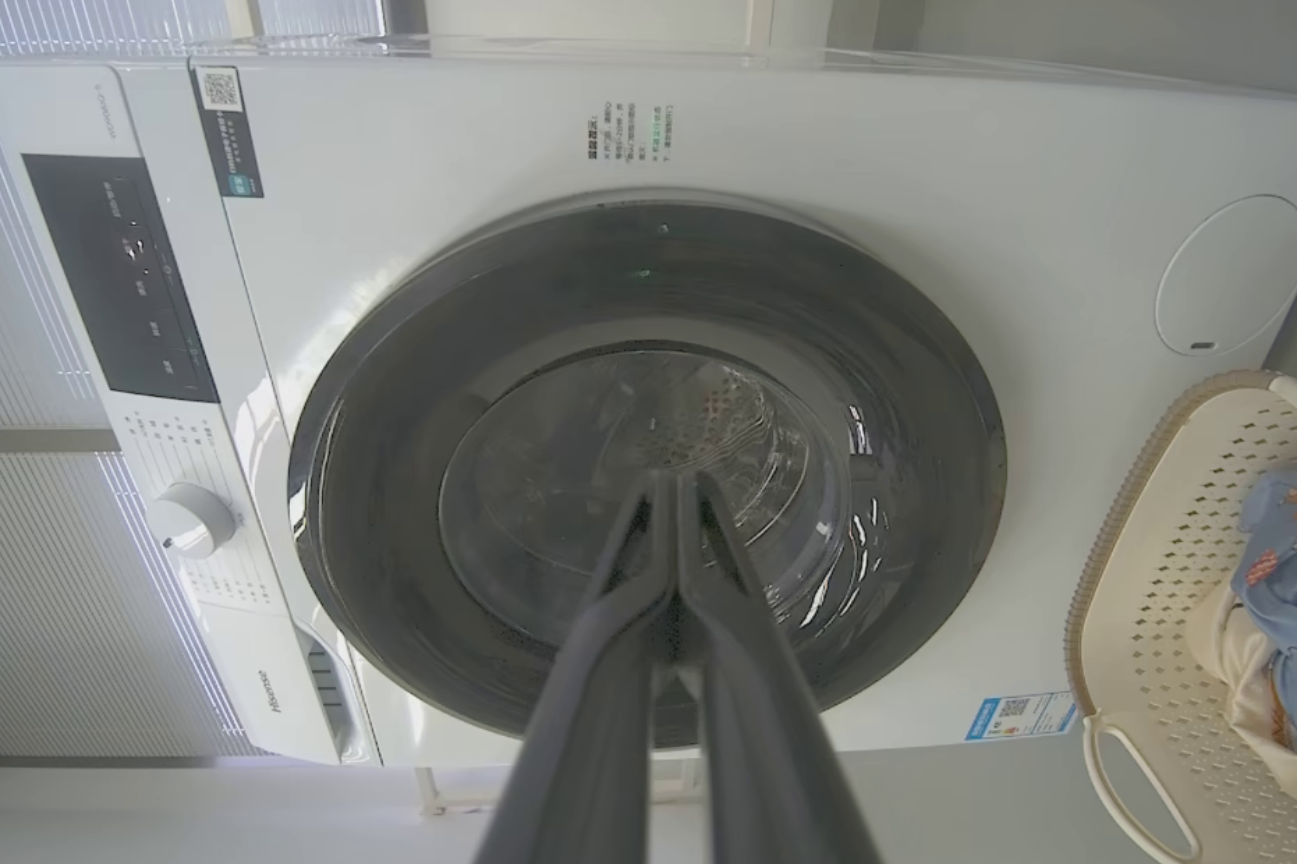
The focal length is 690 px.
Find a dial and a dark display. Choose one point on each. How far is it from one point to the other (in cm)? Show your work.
Dial: at (191, 520), depth ≈ 45.4 cm
Dark display: at (121, 275), depth ≈ 38.5 cm
Difference in the image plane ≈ 15.4 cm
Depth difference = 45.4 - 38.5 = 6.9 cm
Total distance = √(difference in the image plane² + depth difference²) = √(15.4² + 6.9²) = 16.9 cm
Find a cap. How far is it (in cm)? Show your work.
Location: (1233, 275)
Edge pixels: (1193, 356), (1273, 195)
Size in pixels = √((1273 - 1193)² + (356 - 195)²) = 180 px
Actual size ≈ 10.9 cm
Distance = focal length · actual size / size in pixels = 690 · 10.9 / 180 = 41.8 cm
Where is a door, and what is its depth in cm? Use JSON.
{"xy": [644, 435], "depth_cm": 49.4}
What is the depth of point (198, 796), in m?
1.77
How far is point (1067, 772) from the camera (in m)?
0.69
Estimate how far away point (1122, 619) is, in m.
0.48
